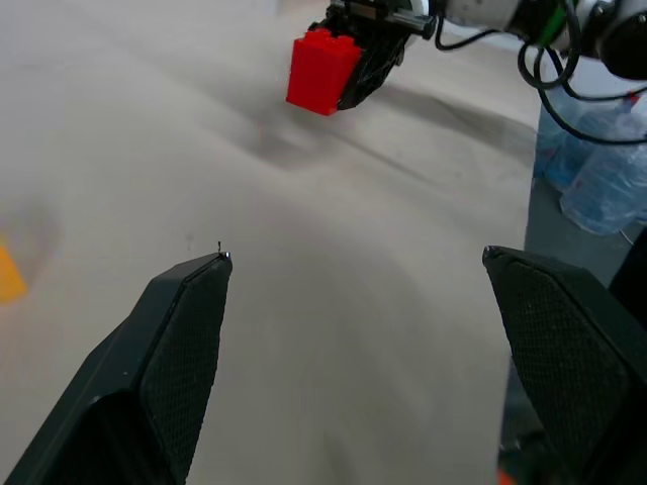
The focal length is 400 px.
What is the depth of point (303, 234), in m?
0.238
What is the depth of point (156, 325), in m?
0.065
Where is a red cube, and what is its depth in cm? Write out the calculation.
Position in the image: (322, 72)
Endpoints: (304, 108), (332, 36)
Size in pixels = sqrt((332 - 304)^2 + (108 - 36)^2) = 77 px
Physical size ≈ 4.6 cm
Distance = focal length * physical size / size in pixels = 400 * 4.6 / 77 = 23.9 cm
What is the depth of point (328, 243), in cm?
23.6
